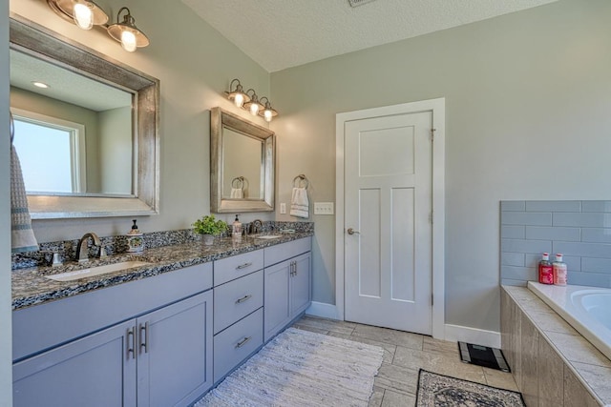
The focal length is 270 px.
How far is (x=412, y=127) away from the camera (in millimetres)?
2412

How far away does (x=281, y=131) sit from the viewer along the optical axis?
2.97 meters

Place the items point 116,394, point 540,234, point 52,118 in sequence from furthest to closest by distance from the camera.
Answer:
point 540,234 > point 52,118 > point 116,394

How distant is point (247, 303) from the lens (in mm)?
1881

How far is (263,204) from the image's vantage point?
2.82m

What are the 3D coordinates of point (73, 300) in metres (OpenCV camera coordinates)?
(-0.83, 0.35, 0.97)

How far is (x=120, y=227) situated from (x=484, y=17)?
10.1ft

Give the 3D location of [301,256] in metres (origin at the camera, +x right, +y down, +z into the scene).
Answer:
(-0.04, 0.52, 2.63)

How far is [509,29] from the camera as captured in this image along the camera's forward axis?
213 cm

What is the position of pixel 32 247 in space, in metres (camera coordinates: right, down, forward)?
(-0.85, 0.14, 0.85)

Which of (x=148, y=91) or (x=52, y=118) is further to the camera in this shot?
(x=148, y=91)

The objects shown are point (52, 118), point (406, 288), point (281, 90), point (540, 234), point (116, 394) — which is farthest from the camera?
point (281, 90)

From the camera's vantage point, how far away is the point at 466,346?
7.13 feet

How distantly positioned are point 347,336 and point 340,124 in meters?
1.98

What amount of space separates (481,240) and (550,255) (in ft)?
1.43

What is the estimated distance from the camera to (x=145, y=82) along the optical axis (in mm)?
1723

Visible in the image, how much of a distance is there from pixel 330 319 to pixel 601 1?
327 centimetres

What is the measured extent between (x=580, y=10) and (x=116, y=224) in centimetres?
347

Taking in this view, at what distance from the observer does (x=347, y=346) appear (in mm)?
2188

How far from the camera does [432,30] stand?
92.0 inches

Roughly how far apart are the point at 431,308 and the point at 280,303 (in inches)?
51.5

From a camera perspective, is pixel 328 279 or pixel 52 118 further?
pixel 328 279

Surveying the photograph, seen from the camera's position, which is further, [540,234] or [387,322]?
[387,322]
